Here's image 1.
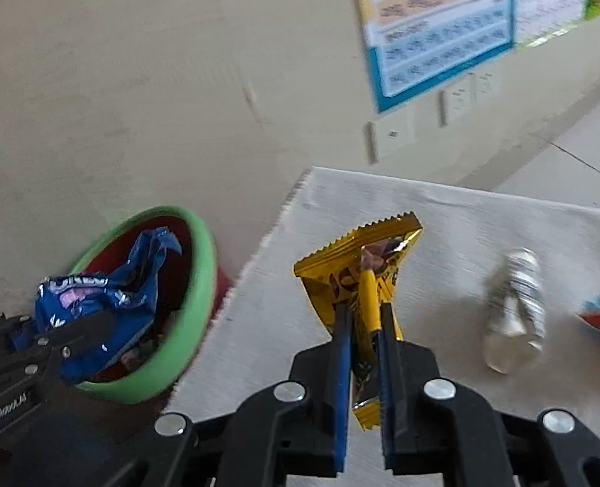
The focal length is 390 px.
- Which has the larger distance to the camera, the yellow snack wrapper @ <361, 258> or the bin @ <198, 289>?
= bin
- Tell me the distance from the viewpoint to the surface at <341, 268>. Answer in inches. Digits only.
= 5.5
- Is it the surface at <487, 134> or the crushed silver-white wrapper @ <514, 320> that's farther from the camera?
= surface at <487, 134>
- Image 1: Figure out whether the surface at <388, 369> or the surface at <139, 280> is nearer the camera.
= surface at <388, 369>
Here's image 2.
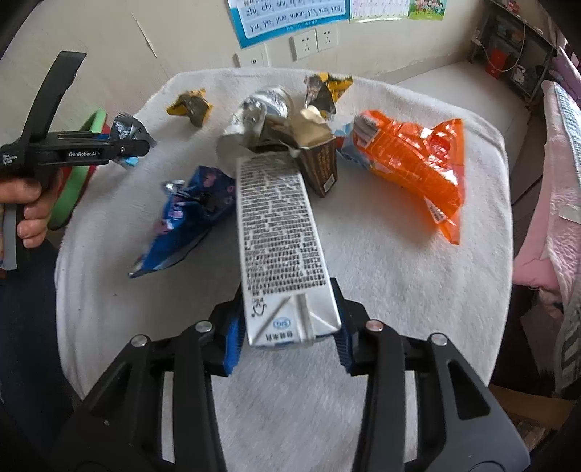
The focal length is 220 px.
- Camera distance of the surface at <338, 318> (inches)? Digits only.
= 3.4
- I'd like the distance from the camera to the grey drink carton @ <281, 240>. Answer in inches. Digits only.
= 4.1
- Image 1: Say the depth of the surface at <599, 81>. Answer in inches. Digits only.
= 37.9
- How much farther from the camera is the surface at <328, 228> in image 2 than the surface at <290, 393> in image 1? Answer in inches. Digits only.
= 3.6
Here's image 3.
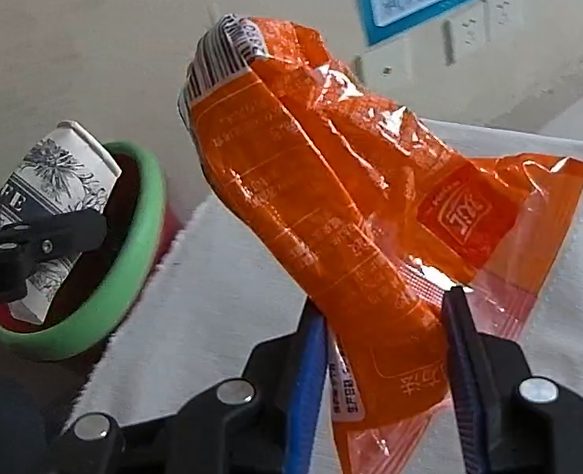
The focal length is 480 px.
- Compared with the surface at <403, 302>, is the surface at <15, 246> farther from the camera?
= yes
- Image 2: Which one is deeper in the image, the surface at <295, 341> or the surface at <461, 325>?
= surface at <461, 325>
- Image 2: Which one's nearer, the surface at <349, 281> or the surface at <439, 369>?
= surface at <439, 369>
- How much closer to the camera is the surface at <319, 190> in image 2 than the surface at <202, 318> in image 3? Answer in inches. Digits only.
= 8.2
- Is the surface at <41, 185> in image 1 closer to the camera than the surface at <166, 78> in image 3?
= yes
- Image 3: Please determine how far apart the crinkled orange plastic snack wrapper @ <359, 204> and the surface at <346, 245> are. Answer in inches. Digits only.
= 0.6
